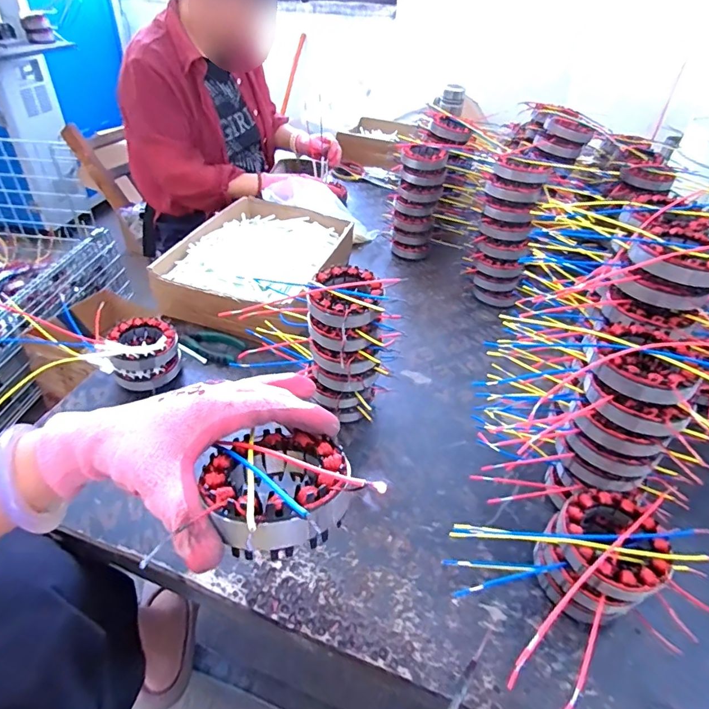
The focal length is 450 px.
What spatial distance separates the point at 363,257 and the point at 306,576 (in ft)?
2.00

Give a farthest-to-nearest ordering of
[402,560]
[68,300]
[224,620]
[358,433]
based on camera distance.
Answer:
[68,300] > [224,620] > [358,433] > [402,560]

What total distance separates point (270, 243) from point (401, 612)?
0.62 meters

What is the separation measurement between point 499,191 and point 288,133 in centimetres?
69.7

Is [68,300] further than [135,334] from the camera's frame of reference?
Yes

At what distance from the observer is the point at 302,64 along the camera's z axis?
1.79 metres

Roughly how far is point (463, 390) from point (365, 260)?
36.7 cm

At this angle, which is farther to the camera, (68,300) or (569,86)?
(569,86)

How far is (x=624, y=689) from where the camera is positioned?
16.18 inches

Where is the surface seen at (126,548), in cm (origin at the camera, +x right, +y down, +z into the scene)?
(-22.9, 19.1, 47.0)

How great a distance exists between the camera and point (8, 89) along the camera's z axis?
1.44 m

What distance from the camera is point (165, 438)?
0.27 metres

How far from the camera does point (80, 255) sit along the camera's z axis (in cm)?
125.3

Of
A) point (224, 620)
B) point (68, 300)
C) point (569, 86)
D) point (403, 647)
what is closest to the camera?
point (403, 647)

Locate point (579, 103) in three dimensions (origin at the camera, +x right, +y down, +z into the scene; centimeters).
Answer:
(81.0, -91.1, 153.8)

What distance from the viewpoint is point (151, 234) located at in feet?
3.77

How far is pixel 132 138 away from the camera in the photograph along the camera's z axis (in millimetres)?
975

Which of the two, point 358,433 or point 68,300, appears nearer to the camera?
point 358,433

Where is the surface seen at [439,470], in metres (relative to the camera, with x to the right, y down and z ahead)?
(0.102, 0.137, 0.564)

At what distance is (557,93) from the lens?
1582mm

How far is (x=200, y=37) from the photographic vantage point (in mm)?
890

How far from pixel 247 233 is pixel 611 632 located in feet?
2.47

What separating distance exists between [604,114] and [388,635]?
5.693ft
